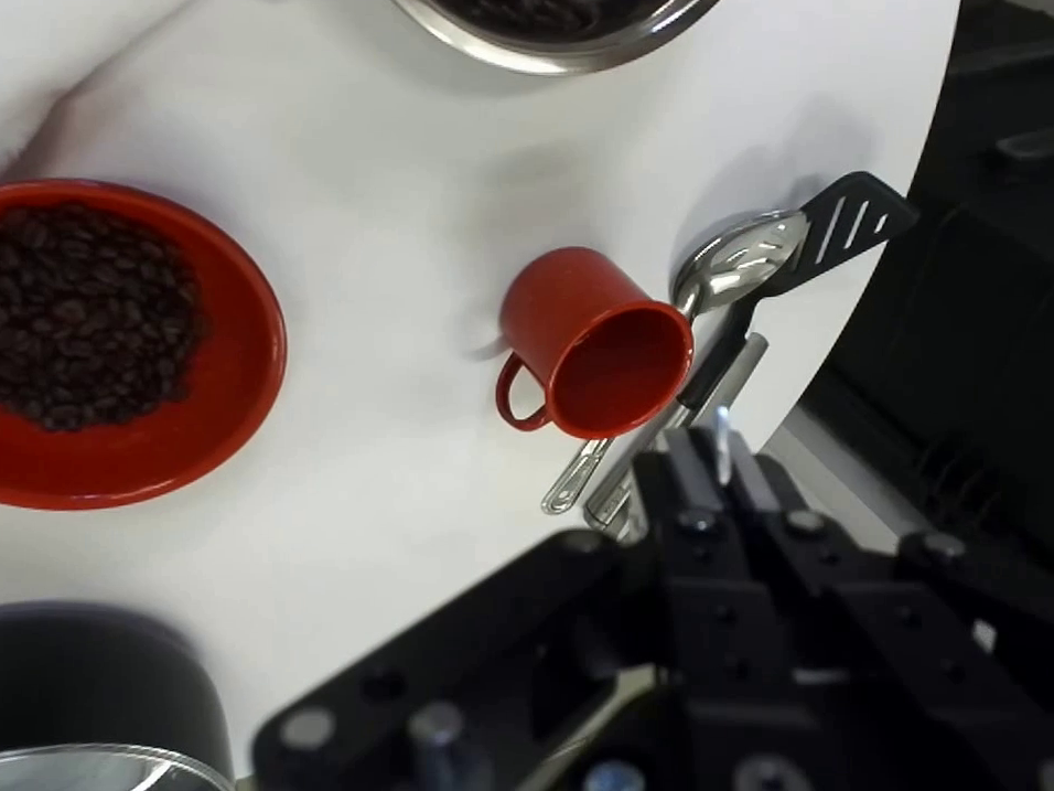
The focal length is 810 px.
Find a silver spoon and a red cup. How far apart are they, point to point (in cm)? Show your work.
Silver spoon: pixel (753, 248), depth ≈ 47.8 cm
Red cup: pixel (577, 323), depth ≈ 40.3 cm
Offset across the image ≈ 11.8 cm
Depth offset = 47.8 - 40.3 = 7.5 cm
Straight-line distance = √(offset across the image² + depth offset²) = √(11.8² + 7.5²) = 14.0 cm
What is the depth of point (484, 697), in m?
0.09
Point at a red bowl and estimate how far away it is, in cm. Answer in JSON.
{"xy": [101, 467], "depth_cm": 38.3}
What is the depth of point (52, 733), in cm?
38.9
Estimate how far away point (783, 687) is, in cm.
8.6
